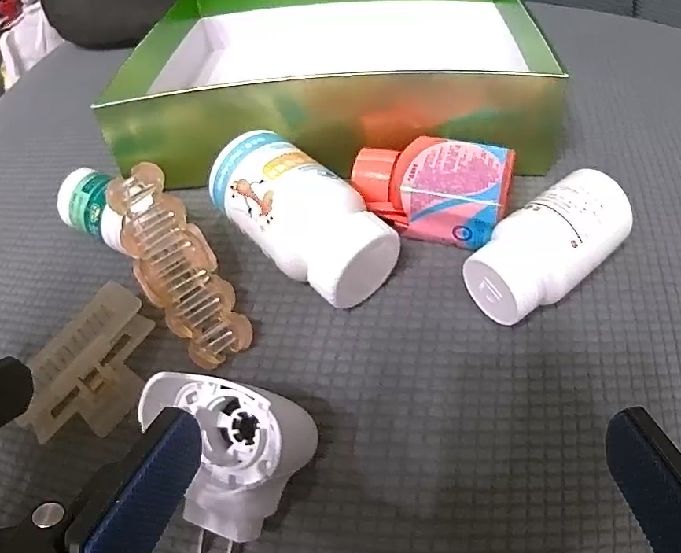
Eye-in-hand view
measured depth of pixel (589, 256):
18.7 cm
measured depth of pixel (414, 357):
20.1 cm
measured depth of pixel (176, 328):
20.8 cm
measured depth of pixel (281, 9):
37.2 cm
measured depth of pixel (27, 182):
31.5 cm
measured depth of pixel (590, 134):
28.7 cm
